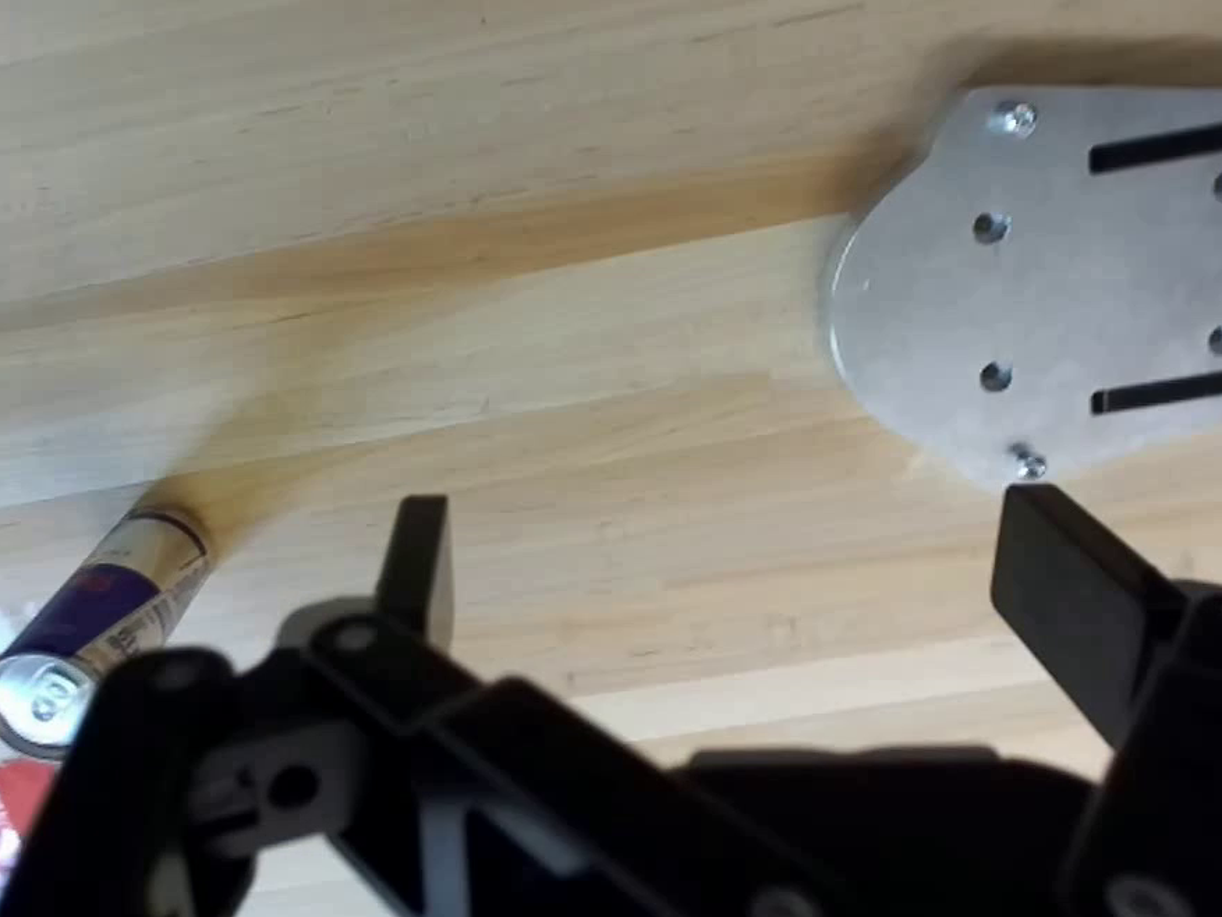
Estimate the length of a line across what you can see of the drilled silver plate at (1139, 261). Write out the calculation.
True size ≈ 16.5 cm
Opposite edges: (1120, 88), (1120, 453)
Apparent size = 453 - 88 = 365 px
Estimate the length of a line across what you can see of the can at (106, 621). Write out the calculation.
True size ≈ 13.1 cm
Opposite edges: (2, 740), (193, 523)
Apparent size = sqrt((193 - 2)^2 + (740 - 523)^2) = 289 px
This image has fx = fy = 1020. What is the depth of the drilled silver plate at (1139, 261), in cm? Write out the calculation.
Distance from the camera = focal length * true size / apparent size = 1020 * 16.5 / 365 = 46.1 cm
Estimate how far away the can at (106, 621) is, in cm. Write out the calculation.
Distance from the camera = focal length * true size / apparent size = 1020 * 13.1 / 289 = 46.2 cm
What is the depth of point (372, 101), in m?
0.448
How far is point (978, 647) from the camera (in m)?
0.535
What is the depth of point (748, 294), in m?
0.473
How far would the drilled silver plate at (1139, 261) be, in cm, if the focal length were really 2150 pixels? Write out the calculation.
Distance from the camera = focal length * true size / apparent size = 2150 * 16.5 / 365 = 97.2 cm
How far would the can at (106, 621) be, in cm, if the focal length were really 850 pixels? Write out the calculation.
Distance from the camera = focal length * true size / apparent size = 850 * 13.1 / 289 = 38.5 cm
